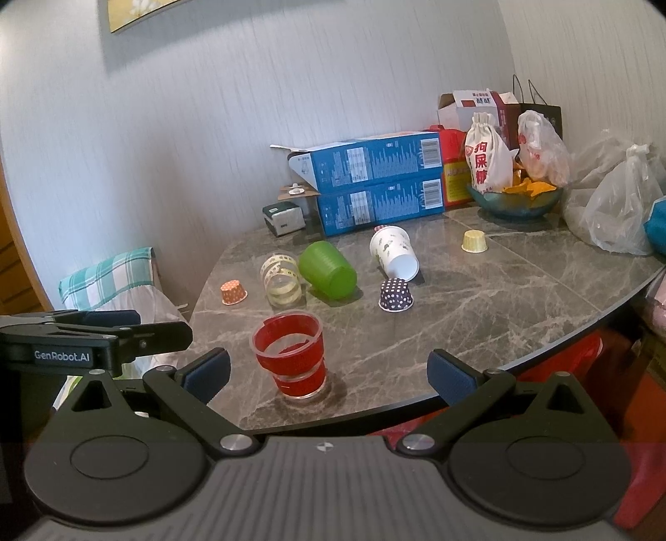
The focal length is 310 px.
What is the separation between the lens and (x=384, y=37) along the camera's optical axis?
0.72 m

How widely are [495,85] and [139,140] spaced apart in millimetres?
1189

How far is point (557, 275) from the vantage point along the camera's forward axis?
0.38m

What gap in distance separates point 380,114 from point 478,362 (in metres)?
0.80

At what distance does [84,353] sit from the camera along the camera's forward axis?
10.9 centimetres

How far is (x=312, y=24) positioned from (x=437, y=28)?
1.339ft

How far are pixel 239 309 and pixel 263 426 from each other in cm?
25.4

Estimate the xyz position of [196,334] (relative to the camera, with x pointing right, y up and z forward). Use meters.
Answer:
(-0.211, -0.089, 0.452)

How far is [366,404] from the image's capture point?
279 mm

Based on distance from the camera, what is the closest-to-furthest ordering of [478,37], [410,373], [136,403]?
[136,403]
[410,373]
[478,37]

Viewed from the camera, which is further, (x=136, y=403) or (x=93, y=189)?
(x=93, y=189)

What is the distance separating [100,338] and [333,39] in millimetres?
953

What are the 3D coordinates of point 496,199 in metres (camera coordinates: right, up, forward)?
(0.337, 0.160, 0.551)

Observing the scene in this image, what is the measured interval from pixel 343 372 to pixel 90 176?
101.3 centimetres

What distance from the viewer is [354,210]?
0.69m

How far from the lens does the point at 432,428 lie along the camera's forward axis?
6.0 cm

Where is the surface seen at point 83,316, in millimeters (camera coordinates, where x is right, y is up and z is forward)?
(-200, -31, 191)

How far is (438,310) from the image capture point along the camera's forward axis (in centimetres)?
38.3

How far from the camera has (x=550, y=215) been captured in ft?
1.87

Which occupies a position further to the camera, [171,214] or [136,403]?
[171,214]

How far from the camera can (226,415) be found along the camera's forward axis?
295 mm

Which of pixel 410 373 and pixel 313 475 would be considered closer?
pixel 313 475

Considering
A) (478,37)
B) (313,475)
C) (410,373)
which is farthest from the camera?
(478,37)
